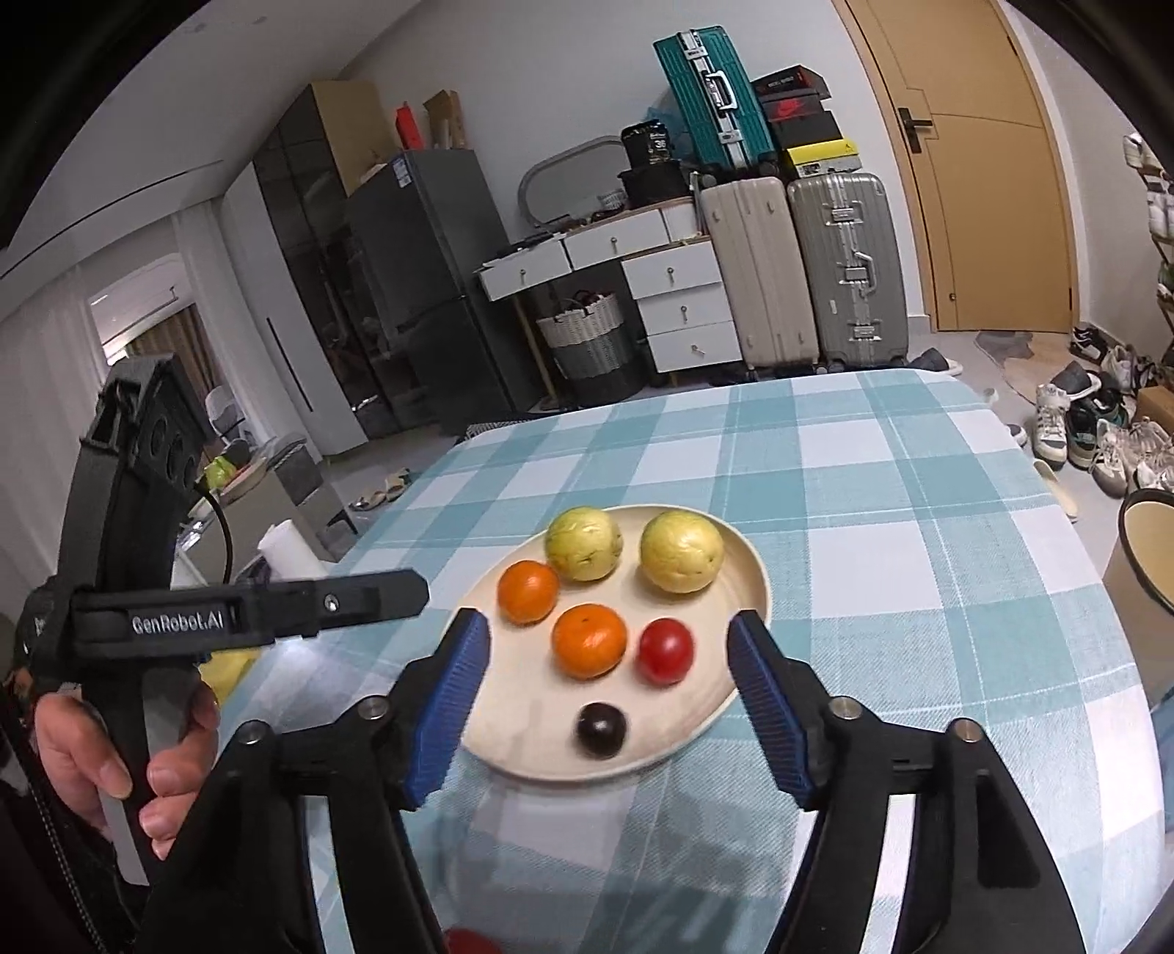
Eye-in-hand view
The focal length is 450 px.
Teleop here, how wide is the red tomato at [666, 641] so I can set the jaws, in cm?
That'd be about 3.0 cm.
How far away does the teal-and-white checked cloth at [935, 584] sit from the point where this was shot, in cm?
I'd say 22.6 cm.
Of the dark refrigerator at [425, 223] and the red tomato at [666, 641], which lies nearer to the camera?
Pretty sure it's the red tomato.
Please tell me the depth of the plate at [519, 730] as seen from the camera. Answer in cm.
Estimated at 23.4 cm.
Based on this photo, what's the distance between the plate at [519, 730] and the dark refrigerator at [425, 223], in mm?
2309 mm
